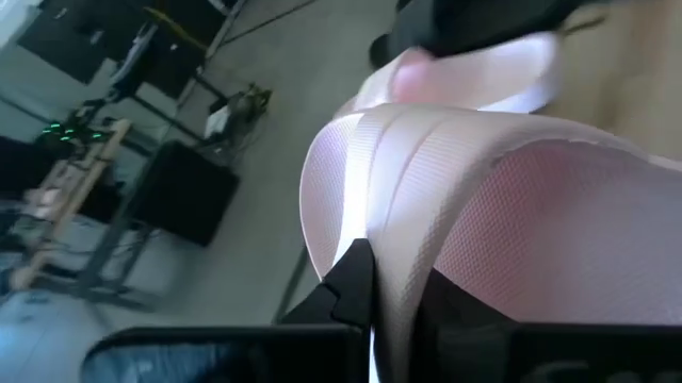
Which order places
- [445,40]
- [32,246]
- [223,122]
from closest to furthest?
1. [445,40]
2. [32,246]
3. [223,122]

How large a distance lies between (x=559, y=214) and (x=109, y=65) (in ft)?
11.65

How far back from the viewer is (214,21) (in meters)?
4.68

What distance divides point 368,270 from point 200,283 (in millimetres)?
2583

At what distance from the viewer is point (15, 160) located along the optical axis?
237.4cm

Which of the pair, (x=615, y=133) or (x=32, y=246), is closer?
(x=615, y=133)

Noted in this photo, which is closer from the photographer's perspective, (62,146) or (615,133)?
(615,133)

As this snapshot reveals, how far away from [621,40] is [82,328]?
418.0cm

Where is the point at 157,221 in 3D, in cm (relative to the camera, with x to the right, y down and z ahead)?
(-125.1, 17.9, 230.0)

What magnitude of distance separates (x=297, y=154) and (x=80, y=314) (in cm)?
286.1

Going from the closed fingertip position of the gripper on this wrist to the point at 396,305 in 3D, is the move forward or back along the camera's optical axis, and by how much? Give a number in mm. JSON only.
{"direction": "back", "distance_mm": 31}

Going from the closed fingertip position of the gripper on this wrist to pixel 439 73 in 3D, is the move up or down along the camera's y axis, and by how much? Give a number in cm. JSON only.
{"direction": "up", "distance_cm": 13.7}

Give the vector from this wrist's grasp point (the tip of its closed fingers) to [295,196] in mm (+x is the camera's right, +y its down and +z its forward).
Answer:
(-314, -11, 2072)

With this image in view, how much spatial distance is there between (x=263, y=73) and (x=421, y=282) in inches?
146.06

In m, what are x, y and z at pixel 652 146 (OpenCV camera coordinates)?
(0.334, -0.053, 0.369)

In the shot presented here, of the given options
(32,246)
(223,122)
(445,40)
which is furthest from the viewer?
(223,122)

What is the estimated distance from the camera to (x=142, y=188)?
223.9cm

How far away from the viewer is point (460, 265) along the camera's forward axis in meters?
0.13

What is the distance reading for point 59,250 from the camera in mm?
2477

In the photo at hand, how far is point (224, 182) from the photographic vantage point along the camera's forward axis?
8.617 feet

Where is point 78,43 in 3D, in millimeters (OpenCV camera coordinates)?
(-2125, -1218, 2730)

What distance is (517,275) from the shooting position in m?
0.13

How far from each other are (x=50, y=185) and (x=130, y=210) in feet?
2.27

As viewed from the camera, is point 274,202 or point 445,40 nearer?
point 445,40

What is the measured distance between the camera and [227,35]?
4.85m

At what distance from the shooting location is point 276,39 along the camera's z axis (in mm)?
3711

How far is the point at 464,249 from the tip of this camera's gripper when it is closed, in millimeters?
40
